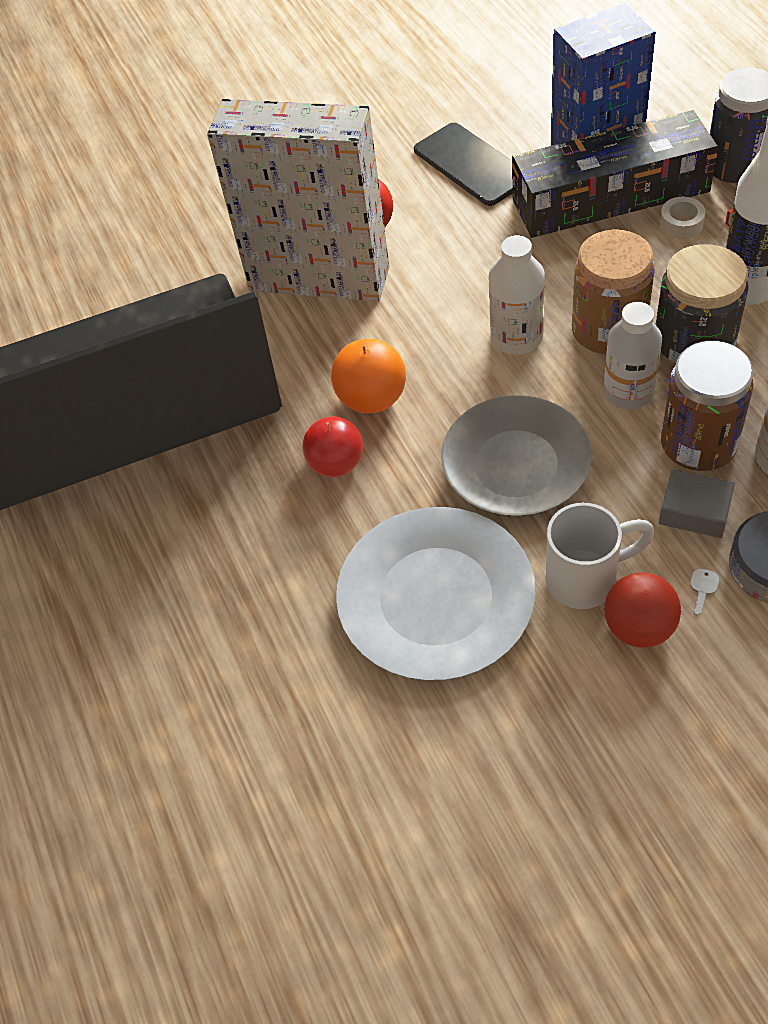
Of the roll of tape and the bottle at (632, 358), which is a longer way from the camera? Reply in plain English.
Of the roll of tape and the bottle at (632, 358), the camera is farther from the roll of tape.
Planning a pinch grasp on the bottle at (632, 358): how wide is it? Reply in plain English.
The width across the bottle at (632, 358) works out to 0.05 m.
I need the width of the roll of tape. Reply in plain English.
A grasp on the roll of tape requires a jaw opening of about 0.05 m.
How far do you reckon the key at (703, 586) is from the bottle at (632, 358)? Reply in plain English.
The bottle at (632, 358) lies at a distance from the key at (703, 586) of about 0.23 m.
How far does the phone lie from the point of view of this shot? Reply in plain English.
The camera is separated from the phone by 1.43 m.
